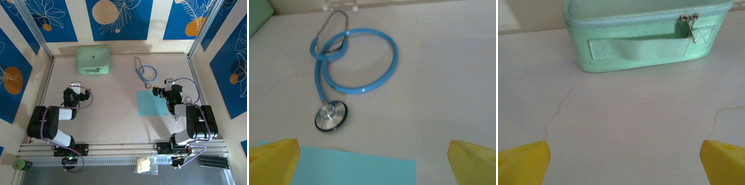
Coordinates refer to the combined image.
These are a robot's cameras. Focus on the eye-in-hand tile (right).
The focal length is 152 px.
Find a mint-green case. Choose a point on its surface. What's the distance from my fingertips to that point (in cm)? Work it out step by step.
Where the fingertips would meet: at (624, 148), depth ≈ 9.4 cm
Mint-green case: at (641, 42), depth ≈ 20.9 cm
Forward = object depth − fingertip depth = 20.9 − 9.4 = 11.5 cm
Right of the fingertips ≈ 2.5 cm
Down from the fingertips ≈ -10.3 cm
Total distance = √(forward² + right² + down²) = √(11.5² + 2.5² + (-10.3)²) = 15.6 cm
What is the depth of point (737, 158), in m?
0.067
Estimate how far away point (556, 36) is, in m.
0.359
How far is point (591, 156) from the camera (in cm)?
16.7
